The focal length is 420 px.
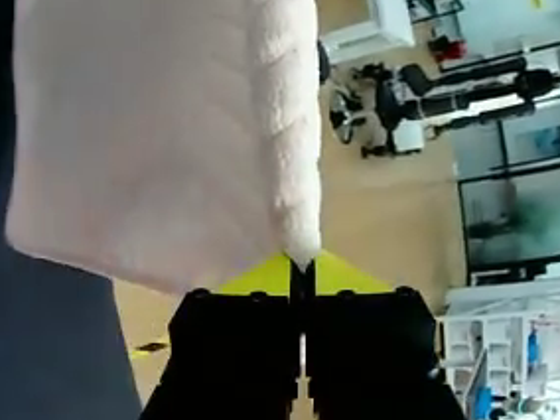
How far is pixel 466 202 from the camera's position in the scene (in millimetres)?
4259

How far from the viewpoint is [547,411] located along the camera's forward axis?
166.2 cm

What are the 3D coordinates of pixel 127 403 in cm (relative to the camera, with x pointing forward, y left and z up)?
(52.6, 21.7, -28.9)

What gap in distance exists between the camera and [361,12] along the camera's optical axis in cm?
269.0

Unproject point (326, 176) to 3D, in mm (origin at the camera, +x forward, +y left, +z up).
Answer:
(2283, -255, 184)

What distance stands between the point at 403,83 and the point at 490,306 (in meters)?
2.21

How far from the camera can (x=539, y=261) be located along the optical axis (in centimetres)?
365.6

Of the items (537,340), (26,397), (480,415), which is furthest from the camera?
(537,340)

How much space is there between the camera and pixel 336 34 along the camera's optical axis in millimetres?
1582

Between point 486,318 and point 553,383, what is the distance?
2.903ft

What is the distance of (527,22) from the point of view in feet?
11.54

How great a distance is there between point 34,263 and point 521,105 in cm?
256.8

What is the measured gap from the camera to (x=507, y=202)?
13.025 ft

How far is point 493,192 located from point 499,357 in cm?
185.8

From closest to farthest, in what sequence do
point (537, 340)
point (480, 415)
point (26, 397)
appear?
point (26, 397)
point (480, 415)
point (537, 340)

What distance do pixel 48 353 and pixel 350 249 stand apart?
2.09m

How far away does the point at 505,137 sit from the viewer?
3969mm

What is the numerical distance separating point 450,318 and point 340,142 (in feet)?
6.67

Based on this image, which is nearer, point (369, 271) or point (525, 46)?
point (369, 271)

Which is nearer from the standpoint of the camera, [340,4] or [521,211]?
[340,4]

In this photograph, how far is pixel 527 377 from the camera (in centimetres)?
286.6

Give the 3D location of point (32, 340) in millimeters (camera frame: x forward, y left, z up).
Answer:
(432, 300, -178)
